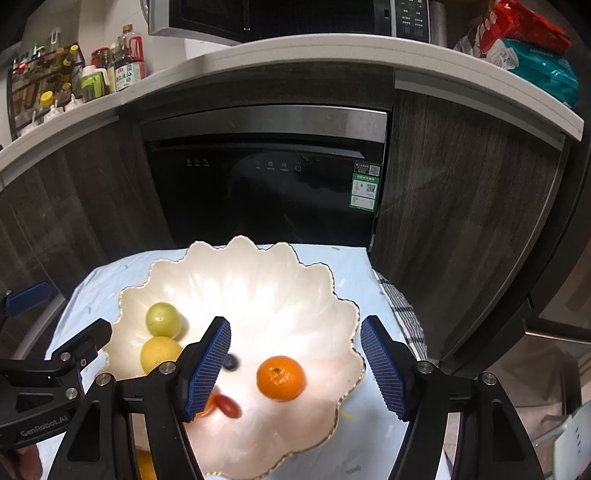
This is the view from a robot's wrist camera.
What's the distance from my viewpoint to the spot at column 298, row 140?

38.4 cm.

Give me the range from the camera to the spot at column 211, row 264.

30.8 cm.

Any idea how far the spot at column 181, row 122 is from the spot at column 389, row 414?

61.0 cm.

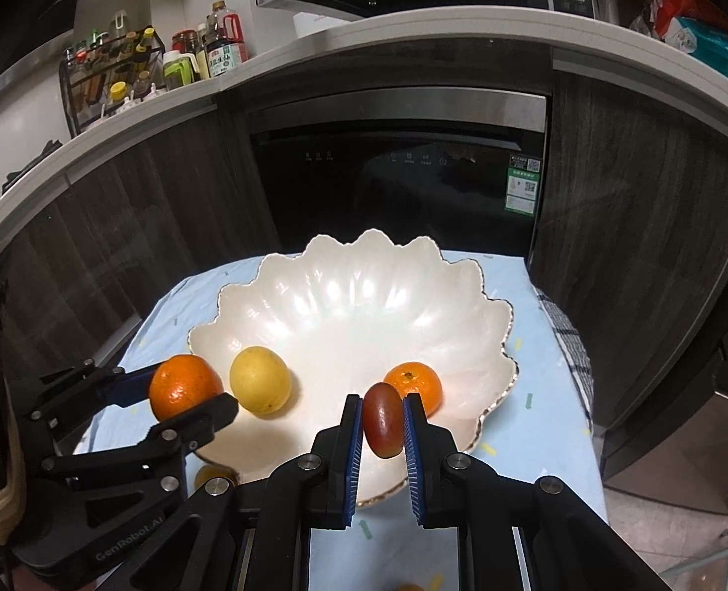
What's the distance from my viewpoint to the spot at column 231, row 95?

53.5 cm.

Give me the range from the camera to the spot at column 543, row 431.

20.0 cm.

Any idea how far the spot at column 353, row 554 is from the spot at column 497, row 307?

22.1 cm.

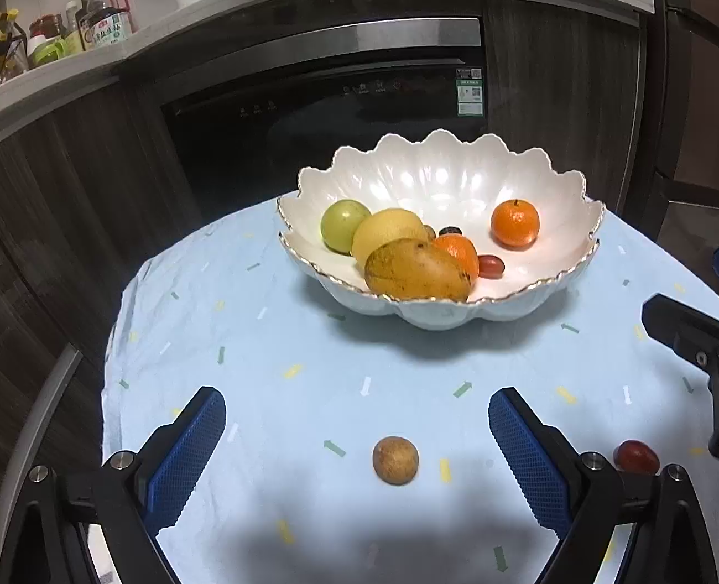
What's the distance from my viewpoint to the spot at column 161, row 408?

21.9 cm.

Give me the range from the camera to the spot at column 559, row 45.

37.7 cm.

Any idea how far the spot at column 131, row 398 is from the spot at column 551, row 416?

31.1 cm.

